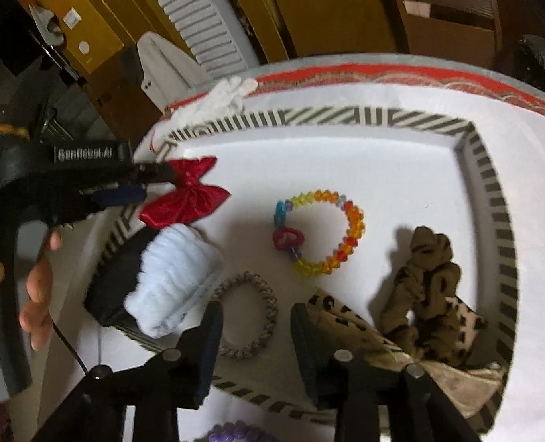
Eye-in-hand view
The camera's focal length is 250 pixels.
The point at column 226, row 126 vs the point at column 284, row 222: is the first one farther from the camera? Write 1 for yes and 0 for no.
1

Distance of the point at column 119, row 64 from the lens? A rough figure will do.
65 centimeters

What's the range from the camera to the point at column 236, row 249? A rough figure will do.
19 centimeters

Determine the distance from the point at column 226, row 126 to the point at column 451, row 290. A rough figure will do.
25 centimeters

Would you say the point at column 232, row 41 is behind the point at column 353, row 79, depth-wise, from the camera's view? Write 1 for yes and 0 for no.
1

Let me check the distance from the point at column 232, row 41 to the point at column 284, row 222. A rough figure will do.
89 centimeters

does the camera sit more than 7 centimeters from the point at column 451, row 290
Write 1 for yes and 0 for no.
1

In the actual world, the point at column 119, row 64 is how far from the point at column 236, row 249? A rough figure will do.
95 centimeters

